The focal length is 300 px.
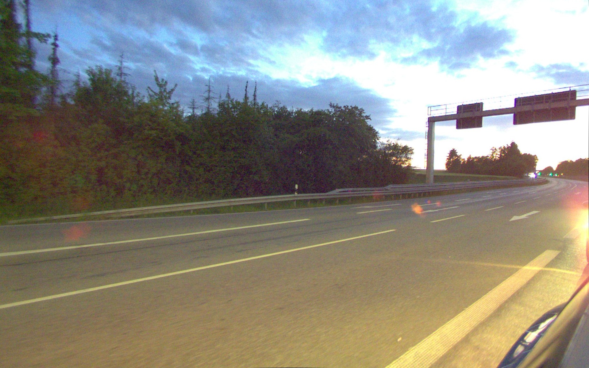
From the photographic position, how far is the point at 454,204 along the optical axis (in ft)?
57.8

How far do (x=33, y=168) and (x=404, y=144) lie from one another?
29.5 m

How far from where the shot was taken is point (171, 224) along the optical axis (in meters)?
10.4

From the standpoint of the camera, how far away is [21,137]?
1370cm

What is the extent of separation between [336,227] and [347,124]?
54.5 feet

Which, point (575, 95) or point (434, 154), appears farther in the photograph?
point (434, 154)

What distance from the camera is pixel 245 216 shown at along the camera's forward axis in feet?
41.7

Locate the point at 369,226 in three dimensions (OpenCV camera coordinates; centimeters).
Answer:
(251, 140, 974)

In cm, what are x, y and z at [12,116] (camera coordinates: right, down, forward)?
(-1329, -294, 1457)

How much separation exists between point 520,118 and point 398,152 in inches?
406

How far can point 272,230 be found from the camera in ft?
29.4

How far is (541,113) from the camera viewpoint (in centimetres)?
2521

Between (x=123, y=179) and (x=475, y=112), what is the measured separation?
28982 mm

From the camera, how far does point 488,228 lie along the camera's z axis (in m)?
9.02

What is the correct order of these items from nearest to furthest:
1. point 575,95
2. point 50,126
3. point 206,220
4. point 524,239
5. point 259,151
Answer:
point 524,239
point 206,220
point 50,126
point 259,151
point 575,95

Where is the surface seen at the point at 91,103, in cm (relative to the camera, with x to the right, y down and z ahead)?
(-1273, -473, 1951)

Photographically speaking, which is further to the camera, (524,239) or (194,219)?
(194,219)

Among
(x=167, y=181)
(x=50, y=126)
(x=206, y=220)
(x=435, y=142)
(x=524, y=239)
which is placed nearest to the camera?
(x=524, y=239)

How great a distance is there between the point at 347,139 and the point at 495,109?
13741 millimetres

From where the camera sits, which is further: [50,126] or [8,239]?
[50,126]

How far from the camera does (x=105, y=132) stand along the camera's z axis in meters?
16.4

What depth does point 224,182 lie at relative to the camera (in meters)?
19.5

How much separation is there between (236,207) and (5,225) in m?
8.16
